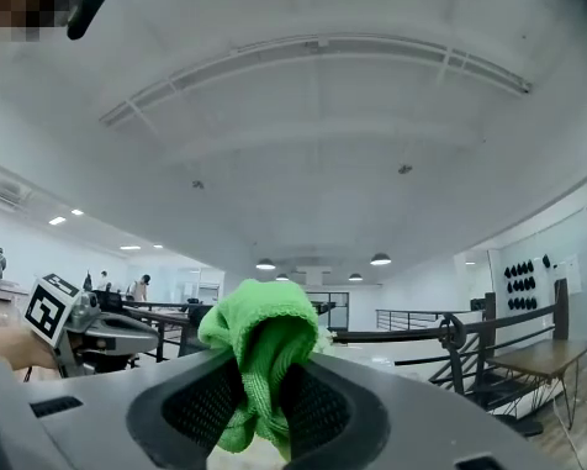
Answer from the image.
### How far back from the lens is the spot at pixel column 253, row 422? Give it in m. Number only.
0.08

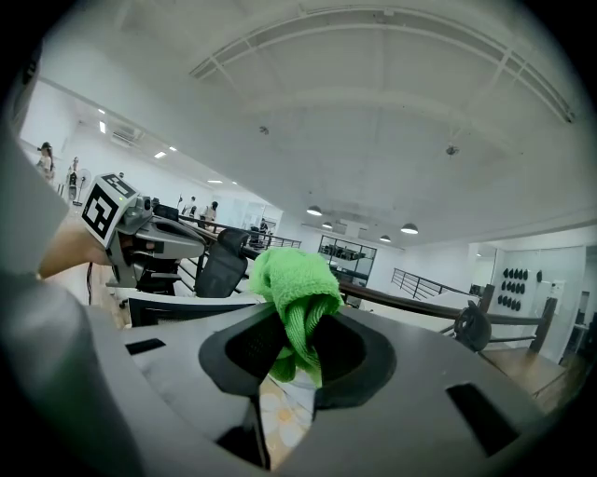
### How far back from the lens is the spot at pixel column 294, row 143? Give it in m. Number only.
2.77

